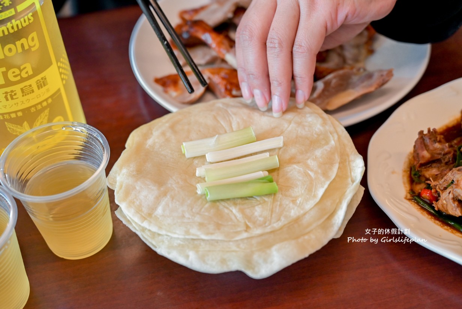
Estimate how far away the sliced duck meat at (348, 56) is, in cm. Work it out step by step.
Edges: (314, 74), (373, 42)
Physical size: about 7.4 cm
Size in pixels = sqrt((373 - 314)^2 + (74 - 42)^2) = 67 px
Focal length: about 590 px
Depth = focal length * physical size / size in pixels = 590 * 7.4 / 67 = 65.2 cm
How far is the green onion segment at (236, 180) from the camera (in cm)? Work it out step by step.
Edges: (196, 189), (268, 175)
Physical size: about 5.6 cm
Size in pixels = sqrt((268 - 196)^2 + (189 - 175)^2) = 73 px
Depth = focal length * physical size / size in pixels = 590 * 5.6 / 73 = 45.3 cm
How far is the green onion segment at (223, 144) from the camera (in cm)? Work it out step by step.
Edges: (181, 151), (254, 134)
Physical size: about 6.1 cm
Size in pixels = sqrt((254 - 181)^2 + (151 - 134)^2) = 75 px
Depth = focal length * physical size / size in pixels = 590 * 6.1 / 75 = 48.0 cm
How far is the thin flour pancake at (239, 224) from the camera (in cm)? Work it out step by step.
Edges: (109, 187), (363, 189)
Physical size: about 18.0 cm
Size in pixels = sqrt((363 - 109)^2 + (189 - 187)^2) = 254 px
Depth = focal length * physical size / size in pixels = 590 * 18.0 / 254 = 41.8 cm
